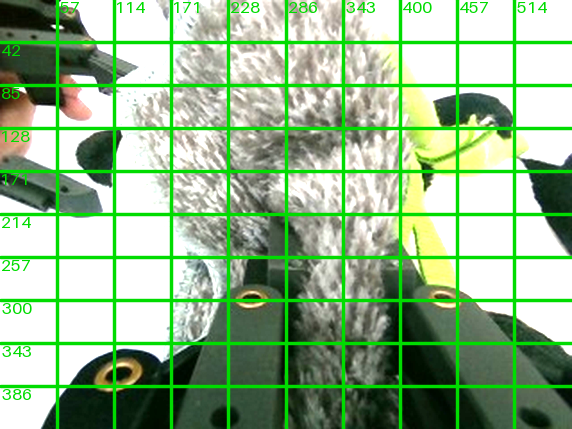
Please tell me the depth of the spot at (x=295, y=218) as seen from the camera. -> About 8.9 cm.
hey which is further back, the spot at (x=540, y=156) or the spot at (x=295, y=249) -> The spot at (x=540, y=156).
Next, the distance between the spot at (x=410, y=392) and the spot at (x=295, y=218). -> About 4.2 cm.
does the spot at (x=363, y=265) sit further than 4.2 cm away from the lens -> Yes.
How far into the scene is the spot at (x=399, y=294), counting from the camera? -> About 7.9 cm.
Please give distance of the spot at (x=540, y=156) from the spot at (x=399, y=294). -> About 20.1 cm.
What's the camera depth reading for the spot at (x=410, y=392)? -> About 7.0 cm.
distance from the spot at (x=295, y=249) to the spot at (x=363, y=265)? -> About 1.7 cm.
